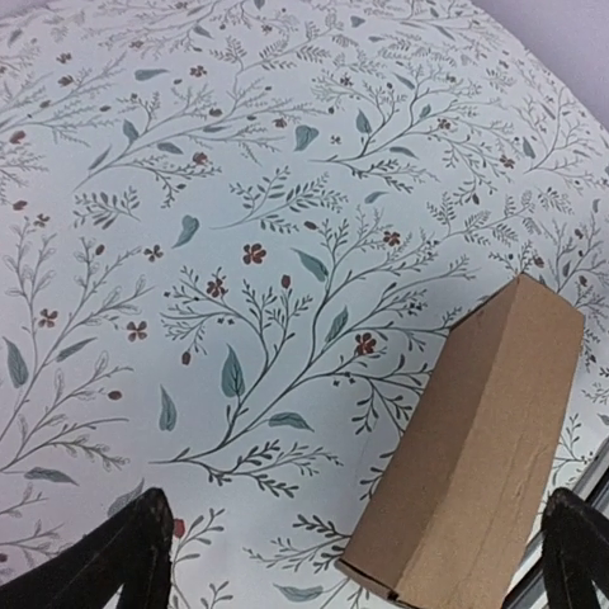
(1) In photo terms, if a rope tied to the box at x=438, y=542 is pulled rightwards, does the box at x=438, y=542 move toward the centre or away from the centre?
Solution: Away from the centre
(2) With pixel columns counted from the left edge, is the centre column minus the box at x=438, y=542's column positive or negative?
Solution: Negative
